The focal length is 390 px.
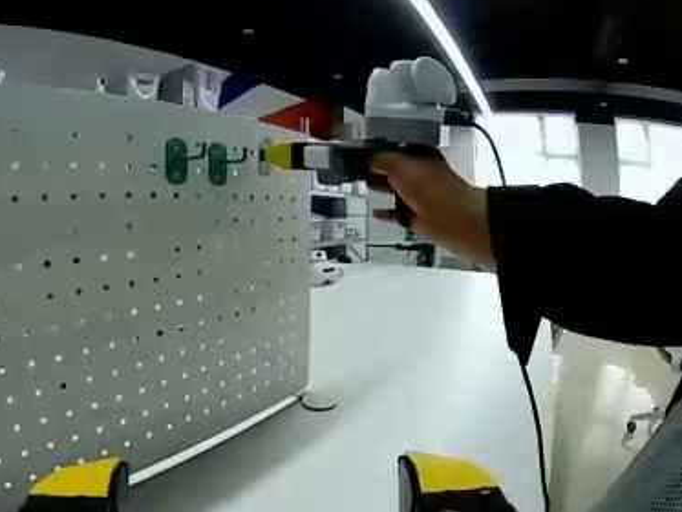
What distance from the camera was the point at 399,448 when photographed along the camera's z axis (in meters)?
0.412

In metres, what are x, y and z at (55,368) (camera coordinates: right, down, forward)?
(-0.222, 0.089, 0.235)

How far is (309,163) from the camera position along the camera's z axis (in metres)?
0.351

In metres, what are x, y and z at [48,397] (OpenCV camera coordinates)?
(-0.228, 0.113, 0.228)

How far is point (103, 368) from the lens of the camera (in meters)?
0.275

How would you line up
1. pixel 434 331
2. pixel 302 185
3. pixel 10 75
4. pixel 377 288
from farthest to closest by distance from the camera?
pixel 10 75
pixel 377 288
pixel 434 331
pixel 302 185

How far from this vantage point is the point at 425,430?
45.4 centimetres

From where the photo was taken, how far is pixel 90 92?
9.76 inches

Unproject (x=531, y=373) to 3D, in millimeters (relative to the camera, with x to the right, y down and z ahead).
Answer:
(358, 203, 627)

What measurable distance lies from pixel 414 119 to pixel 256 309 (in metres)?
0.277

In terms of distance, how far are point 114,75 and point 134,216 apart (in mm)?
2986

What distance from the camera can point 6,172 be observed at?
19.5cm

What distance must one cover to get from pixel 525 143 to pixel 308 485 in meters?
5.996

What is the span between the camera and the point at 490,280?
1651 millimetres

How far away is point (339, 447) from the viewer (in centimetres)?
41.2

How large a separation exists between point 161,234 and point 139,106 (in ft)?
0.395

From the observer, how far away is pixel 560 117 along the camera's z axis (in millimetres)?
4987

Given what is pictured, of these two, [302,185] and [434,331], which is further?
[434,331]

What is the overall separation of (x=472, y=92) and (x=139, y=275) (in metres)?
4.969

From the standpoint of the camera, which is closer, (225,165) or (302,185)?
(225,165)

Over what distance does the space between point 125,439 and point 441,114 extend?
0.407 metres

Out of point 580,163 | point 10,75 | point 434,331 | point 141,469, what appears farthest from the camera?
point 580,163

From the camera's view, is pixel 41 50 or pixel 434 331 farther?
pixel 41 50
